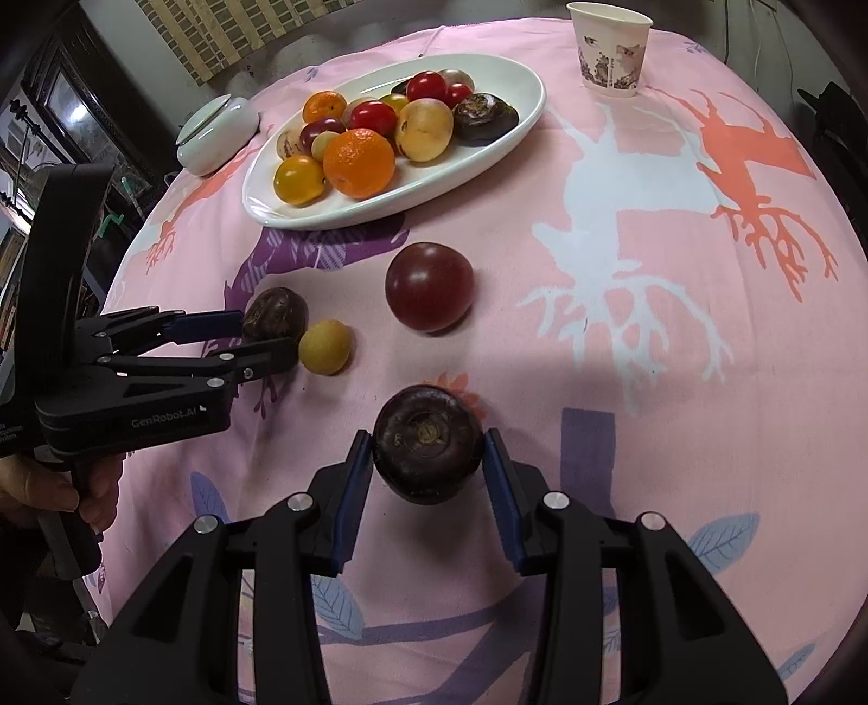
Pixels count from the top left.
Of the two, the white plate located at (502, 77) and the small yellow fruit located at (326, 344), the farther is the white plate.
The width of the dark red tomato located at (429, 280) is 3.9 centimetres.
